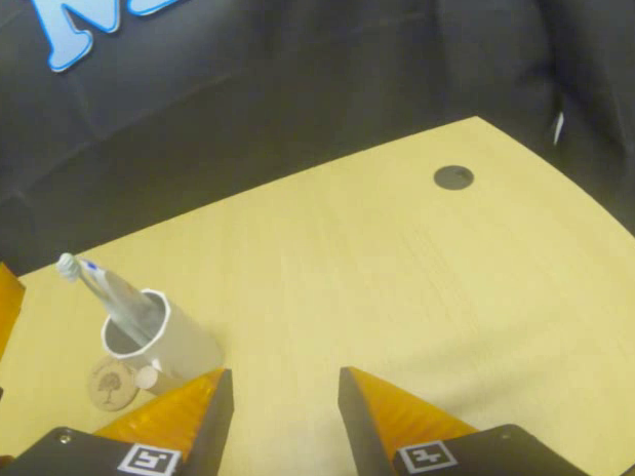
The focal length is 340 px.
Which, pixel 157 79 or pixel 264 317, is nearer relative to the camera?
pixel 264 317

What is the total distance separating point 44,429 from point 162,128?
1.723 ft

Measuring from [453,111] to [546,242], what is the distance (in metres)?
0.350

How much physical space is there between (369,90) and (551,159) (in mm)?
440

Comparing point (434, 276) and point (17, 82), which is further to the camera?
point (17, 82)

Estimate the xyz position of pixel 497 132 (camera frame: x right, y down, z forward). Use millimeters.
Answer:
(299, -194, 476)

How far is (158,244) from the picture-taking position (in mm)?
472

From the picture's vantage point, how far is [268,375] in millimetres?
261

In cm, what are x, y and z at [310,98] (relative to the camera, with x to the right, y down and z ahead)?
(-0.5, -24.1, 47.9)

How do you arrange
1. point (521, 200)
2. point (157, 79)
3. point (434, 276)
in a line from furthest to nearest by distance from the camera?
point (157, 79)
point (521, 200)
point (434, 276)

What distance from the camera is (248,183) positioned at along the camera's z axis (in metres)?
0.558

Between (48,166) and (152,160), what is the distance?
0.245m

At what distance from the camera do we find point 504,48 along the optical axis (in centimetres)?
44.1

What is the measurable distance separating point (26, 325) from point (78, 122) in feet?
1.349

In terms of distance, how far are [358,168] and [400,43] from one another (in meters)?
0.245

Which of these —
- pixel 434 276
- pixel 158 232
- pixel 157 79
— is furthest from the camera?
pixel 158 232

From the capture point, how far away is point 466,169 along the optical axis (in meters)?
0.419

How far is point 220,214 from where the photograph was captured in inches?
19.40

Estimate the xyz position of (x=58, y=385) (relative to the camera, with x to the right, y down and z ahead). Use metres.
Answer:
(-0.305, 0.203, 0.279)

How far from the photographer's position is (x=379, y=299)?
30.0 cm

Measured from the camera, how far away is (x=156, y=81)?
426 mm

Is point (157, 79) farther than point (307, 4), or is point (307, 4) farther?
point (157, 79)

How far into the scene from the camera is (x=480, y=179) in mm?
396
